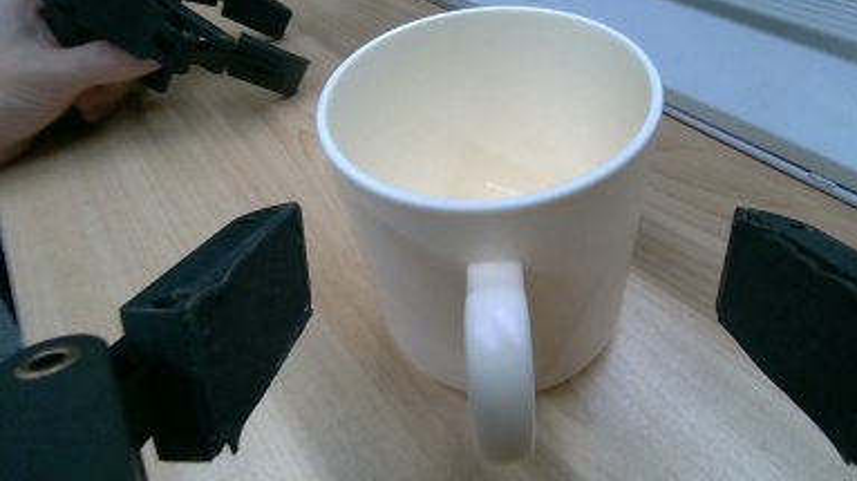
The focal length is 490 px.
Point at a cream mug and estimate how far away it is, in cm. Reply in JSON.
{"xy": [488, 112], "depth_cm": 16.6}
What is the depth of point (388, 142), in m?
0.152
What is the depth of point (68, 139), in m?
0.276
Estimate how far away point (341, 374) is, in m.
0.166
